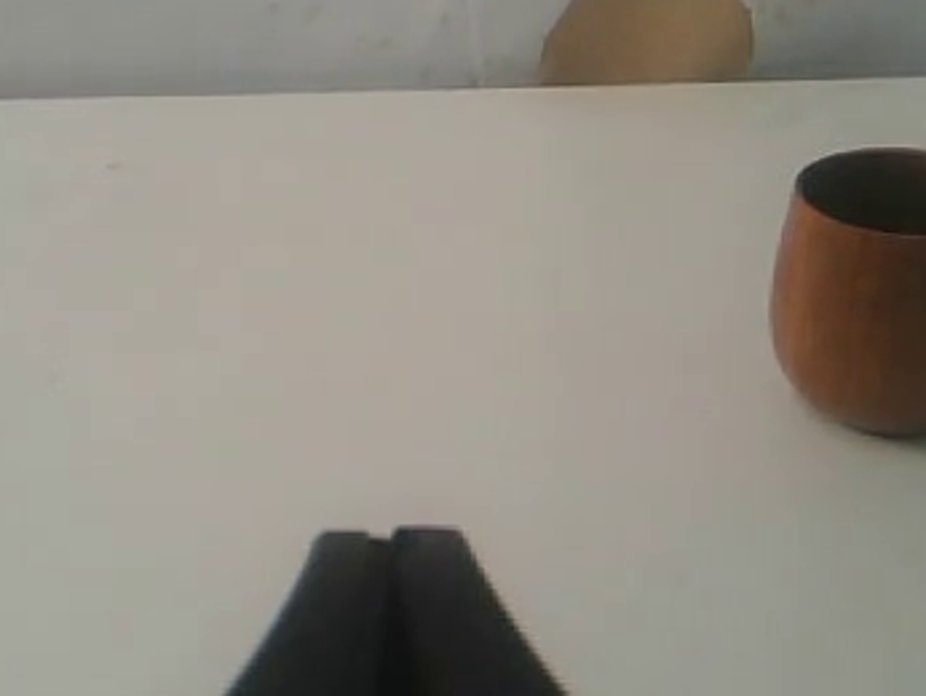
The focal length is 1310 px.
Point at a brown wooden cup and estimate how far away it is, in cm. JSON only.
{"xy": [900, 244], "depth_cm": 38.1}
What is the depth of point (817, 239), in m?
0.40
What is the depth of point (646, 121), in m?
0.66
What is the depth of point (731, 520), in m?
0.39
